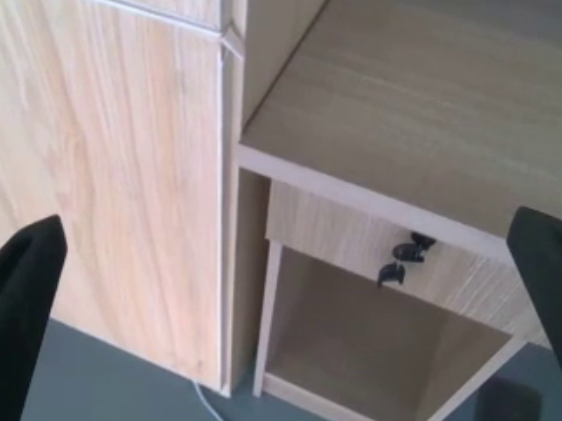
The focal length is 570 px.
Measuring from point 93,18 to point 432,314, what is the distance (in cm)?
80.8

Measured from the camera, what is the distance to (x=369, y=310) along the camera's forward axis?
1034mm

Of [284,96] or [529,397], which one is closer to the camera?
[284,96]

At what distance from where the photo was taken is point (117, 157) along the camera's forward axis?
0.55m

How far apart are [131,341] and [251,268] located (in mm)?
353

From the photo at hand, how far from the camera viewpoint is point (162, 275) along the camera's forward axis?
0.71 m

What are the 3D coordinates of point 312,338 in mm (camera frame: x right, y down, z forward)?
(54, 225, 987)

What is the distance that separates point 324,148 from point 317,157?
0.038 feet

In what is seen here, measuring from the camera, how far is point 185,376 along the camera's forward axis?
976 mm

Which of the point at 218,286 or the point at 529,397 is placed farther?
the point at 529,397

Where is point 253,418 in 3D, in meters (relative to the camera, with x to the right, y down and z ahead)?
(-0.051, 0.386, 1.028)

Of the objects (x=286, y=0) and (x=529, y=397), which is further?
(x=529, y=397)

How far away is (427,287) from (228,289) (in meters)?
0.25

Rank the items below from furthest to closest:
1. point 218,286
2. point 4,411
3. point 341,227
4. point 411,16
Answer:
point 218,286, point 411,16, point 341,227, point 4,411

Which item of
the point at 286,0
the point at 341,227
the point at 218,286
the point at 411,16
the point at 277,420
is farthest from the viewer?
the point at 277,420

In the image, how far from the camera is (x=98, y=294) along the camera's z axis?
841mm

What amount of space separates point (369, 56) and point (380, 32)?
0.04 m

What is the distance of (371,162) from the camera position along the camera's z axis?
48.7 cm

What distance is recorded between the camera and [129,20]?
1.369 feet

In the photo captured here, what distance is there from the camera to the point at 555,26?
2.039 ft

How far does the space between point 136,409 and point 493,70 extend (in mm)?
818

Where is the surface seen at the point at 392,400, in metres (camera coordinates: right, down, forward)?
(0.182, 0.315, 0.935)

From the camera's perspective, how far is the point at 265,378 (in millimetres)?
960
